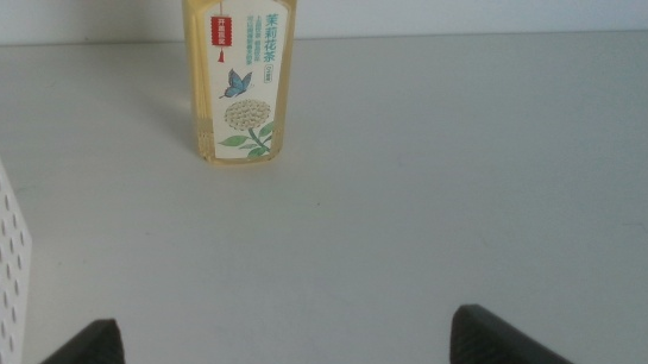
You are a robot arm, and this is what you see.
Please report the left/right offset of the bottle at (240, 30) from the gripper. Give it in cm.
2.1 cm to the left
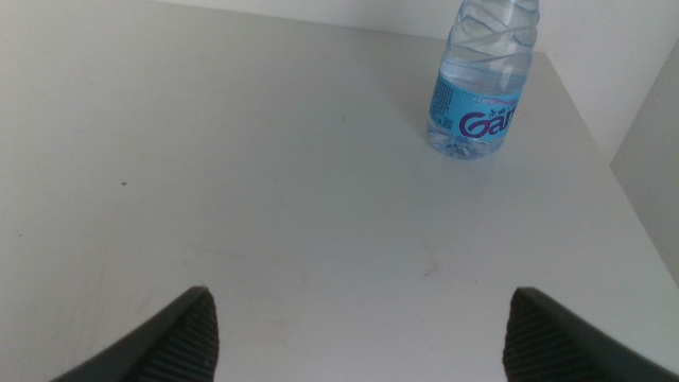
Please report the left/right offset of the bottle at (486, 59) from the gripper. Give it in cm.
9.9 cm to the right
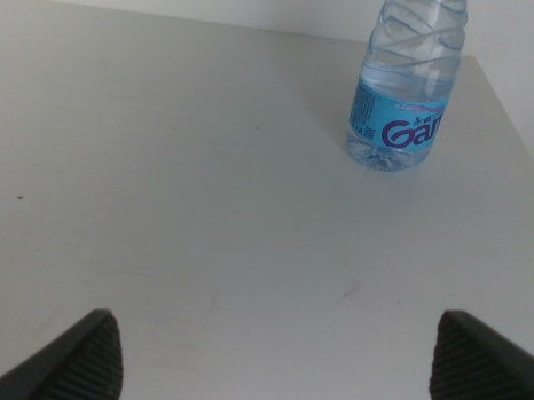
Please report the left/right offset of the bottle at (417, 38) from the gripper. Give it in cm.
10.1 cm to the right
